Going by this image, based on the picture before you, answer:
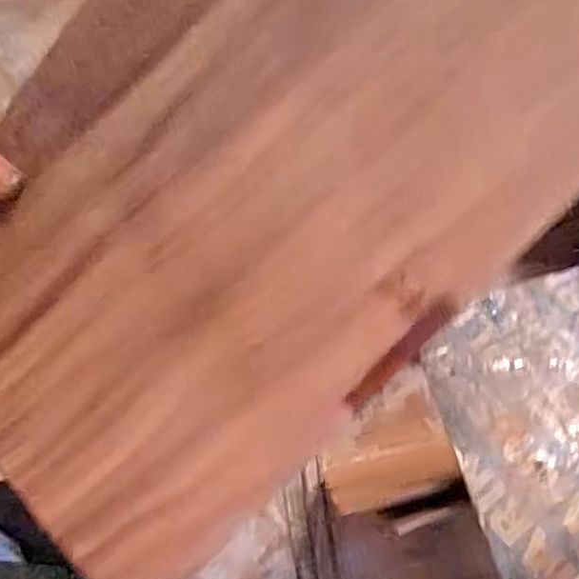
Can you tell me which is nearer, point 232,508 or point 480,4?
point 480,4

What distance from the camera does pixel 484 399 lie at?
1.760 feet

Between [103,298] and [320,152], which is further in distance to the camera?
[103,298]

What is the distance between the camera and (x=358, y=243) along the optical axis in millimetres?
330

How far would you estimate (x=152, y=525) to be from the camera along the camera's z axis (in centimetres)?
37.5

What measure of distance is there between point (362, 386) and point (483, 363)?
260 mm

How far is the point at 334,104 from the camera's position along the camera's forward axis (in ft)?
1.081

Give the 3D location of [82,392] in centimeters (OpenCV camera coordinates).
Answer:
(-12.6, 6.3, 38.9)

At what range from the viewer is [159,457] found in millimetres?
369

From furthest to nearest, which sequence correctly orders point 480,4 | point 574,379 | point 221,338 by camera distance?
point 574,379 > point 221,338 > point 480,4

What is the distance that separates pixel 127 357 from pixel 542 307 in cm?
38.4

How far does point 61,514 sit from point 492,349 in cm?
37.4

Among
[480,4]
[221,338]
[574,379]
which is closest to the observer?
[480,4]

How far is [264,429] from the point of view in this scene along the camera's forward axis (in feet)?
1.139

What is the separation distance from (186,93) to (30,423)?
0.225 meters

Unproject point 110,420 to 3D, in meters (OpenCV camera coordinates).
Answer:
(-0.106, 0.079, 0.381)

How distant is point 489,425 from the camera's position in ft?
1.722

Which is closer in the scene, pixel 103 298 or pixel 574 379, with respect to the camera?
pixel 103 298

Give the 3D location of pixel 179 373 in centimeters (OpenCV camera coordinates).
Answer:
(-6.2, 4.8, 35.9)

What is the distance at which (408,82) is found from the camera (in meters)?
0.312

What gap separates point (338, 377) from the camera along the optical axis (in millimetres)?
330

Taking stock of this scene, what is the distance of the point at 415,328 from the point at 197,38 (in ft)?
0.665

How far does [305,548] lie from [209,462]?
0.924 m
